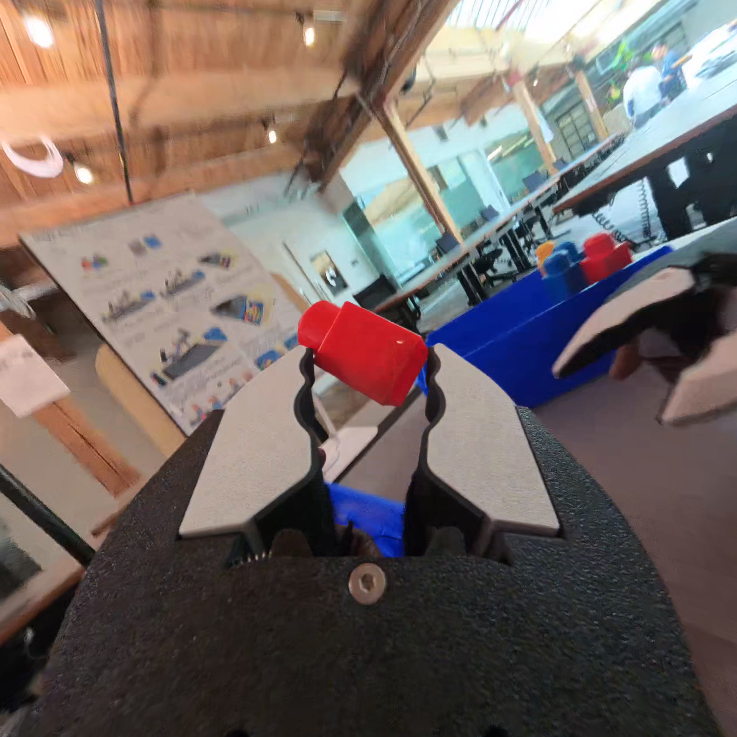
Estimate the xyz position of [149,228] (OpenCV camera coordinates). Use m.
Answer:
(-0.398, -0.254, 0.562)

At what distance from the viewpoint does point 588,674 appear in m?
0.041

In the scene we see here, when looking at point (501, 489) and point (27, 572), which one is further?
point (27, 572)

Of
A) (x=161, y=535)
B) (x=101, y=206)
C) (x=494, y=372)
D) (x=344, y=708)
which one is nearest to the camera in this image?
(x=344, y=708)

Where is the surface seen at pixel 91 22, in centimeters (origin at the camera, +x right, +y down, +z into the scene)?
(-191.0, -238.1, 213.0)

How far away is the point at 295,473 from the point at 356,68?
18.395 ft

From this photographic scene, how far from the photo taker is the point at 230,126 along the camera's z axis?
12.374 feet

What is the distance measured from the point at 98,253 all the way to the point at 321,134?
575.4 cm

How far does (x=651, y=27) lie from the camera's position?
4.207 metres

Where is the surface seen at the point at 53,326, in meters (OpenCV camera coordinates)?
(-4.951, -0.660, 4.855)

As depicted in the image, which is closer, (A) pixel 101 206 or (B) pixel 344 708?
(B) pixel 344 708

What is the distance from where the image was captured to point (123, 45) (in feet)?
7.756

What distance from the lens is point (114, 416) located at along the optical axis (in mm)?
4882

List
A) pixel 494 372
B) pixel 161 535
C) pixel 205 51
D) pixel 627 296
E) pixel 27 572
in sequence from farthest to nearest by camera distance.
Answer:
pixel 205 51 > pixel 27 572 > pixel 494 372 > pixel 627 296 > pixel 161 535

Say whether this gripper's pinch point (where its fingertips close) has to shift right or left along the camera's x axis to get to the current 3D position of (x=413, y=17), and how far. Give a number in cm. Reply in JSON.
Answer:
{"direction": "right", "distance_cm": 50.2}

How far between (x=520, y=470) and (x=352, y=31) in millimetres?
5258

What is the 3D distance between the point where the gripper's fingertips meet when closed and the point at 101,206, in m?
4.712

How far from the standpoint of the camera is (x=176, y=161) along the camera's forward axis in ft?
12.309

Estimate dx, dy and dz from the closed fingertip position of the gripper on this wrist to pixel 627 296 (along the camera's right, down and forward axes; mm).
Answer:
(159, -35, 47)

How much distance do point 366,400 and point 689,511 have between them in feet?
10.314

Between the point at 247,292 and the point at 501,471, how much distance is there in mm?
588

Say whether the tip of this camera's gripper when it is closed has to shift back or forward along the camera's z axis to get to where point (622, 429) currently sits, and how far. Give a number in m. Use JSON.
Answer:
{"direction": "forward", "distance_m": 0.127}

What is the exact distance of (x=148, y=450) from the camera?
4.542 m

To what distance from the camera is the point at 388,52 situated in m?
3.779

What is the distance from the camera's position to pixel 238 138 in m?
4.030

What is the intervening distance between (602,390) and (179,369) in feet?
1.858

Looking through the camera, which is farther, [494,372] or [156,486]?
[494,372]
